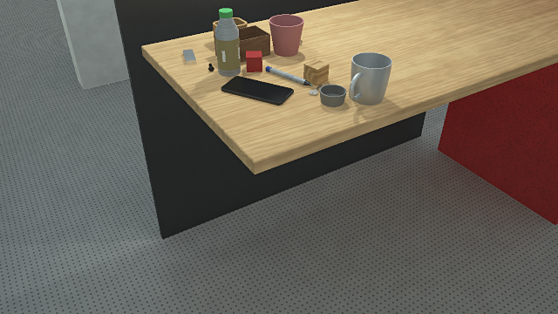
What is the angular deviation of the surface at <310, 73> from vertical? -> 0 deg
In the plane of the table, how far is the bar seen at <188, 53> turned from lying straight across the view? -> 74 deg
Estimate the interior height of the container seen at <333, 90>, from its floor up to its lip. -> 0.8 in
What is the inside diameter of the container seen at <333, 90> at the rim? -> 2.1 in
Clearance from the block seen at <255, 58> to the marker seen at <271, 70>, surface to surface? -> 0.3 in
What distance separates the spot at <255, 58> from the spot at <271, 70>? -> 1.8 in
